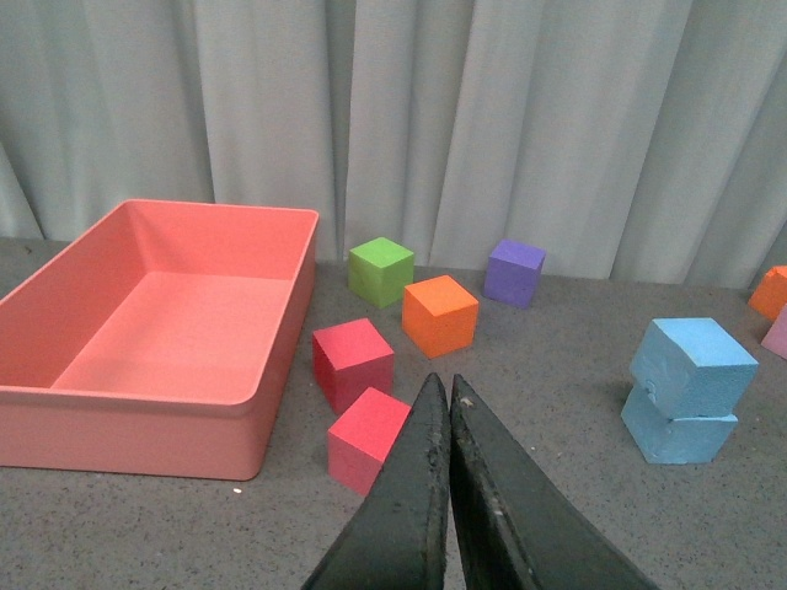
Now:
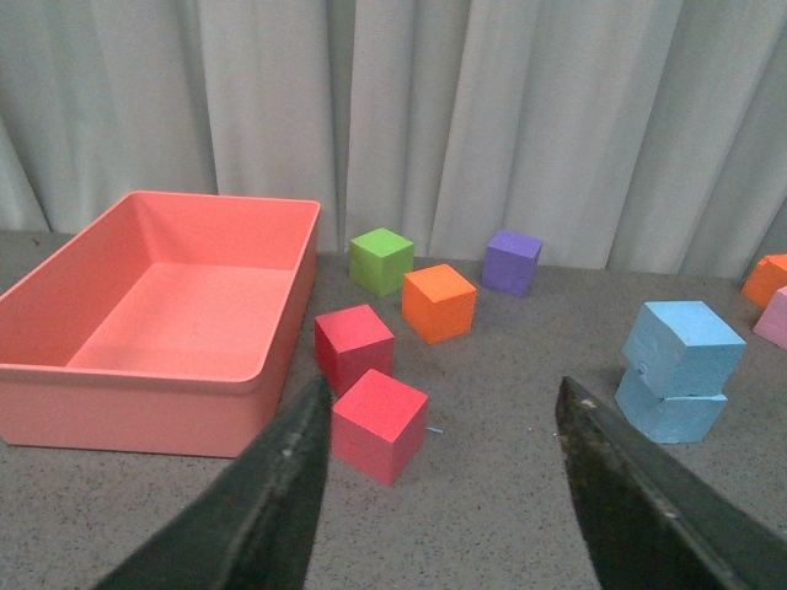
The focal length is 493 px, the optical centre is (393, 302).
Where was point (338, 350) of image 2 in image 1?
[336, 367]
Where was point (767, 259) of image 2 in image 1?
[776, 271]
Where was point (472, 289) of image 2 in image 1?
[474, 302]
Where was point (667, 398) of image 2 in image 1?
[676, 419]
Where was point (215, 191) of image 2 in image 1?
[212, 198]
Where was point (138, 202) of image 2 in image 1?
[132, 210]
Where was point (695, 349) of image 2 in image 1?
[706, 370]
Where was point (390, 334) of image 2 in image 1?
[389, 350]
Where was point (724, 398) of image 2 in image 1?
[735, 419]
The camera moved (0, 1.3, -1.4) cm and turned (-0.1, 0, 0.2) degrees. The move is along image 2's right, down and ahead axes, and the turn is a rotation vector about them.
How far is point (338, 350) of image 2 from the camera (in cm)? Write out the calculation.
In image 1: (336, 367)
Lens distortion: small
Corrected for the turn = (336, 367) rotated by (0.1, 0, -0.2) degrees = (336, 366)
Parallax in y = 366 - 350 = 16 px
Pixels from centre = 366 - 302 = 64 px
Depth = (focal length * move down - pixels from centre * move ahead) / parallax = (493 * 1.3 - 64 * (-1.4)) / 16 = (640.9 - (-89.6)) / 16 = 730.5 / 16 = 45.7 cm
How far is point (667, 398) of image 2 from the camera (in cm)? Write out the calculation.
In image 1: (676, 419)
Lens distortion: small
Corrected for the turn = (676, 419) rotated by (0.1, 0, -0.2) degrees = (676, 417)
Parallax in y = 417 - 398 = 19 px
Pixels from centre = 417 - 302 = 115 px
Depth = (focal length * move down - pixels from centre * move ahead) / parallax = (493 * 1.3 - 115 * (-1.4)) / 19 = (640.9 - (-161)) / 19 = 801.9 / 19 = 42.2 cm
